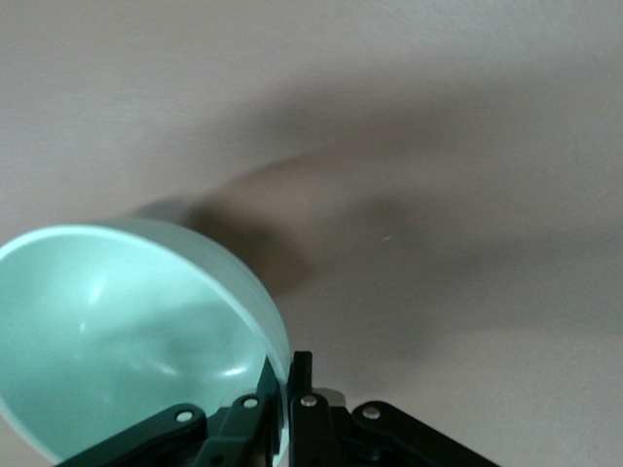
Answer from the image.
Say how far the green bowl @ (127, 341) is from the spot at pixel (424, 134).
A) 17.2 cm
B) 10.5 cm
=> A) 17.2 cm
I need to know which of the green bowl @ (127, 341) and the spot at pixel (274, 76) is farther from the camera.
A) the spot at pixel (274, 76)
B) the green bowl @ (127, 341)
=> B) the green bowl @ (127, 341)
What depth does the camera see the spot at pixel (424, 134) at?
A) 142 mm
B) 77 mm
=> A) 142 mm
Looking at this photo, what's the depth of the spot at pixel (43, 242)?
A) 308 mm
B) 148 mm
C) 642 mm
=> B) 148 mm
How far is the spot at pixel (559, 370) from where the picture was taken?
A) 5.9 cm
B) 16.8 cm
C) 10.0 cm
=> B) 16.8 cm
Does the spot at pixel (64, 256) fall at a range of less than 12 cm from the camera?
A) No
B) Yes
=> A) No
